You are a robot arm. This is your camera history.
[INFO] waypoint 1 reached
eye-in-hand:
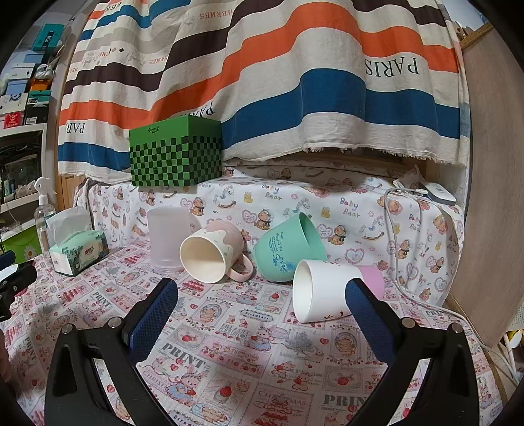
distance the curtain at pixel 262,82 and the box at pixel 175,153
I'd say 0.204 m.
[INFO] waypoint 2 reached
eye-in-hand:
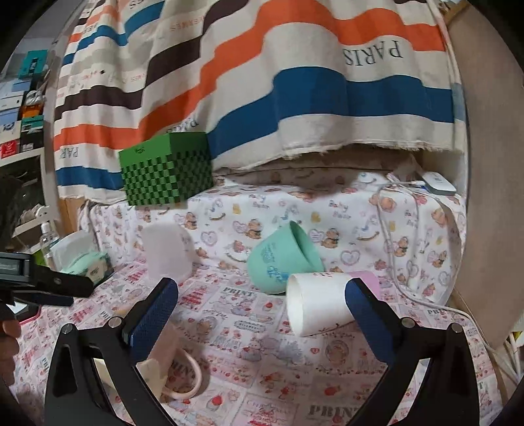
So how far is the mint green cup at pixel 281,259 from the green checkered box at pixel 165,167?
I get 0.265 m.
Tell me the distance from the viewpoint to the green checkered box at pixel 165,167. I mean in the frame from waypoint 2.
About 0.335 m.
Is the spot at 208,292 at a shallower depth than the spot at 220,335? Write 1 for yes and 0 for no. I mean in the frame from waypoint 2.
0
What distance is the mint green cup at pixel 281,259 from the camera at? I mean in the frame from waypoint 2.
0.260 m from the camera.
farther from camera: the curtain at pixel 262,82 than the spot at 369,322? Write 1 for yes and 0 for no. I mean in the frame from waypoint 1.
1
